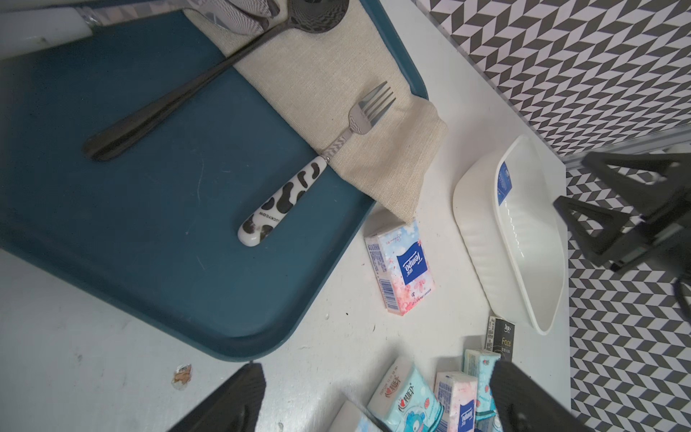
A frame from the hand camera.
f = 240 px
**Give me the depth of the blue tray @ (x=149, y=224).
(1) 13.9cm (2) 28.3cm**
1

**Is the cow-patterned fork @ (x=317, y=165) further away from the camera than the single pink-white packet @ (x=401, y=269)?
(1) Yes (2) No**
2

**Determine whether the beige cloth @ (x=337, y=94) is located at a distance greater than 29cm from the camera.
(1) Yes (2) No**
2

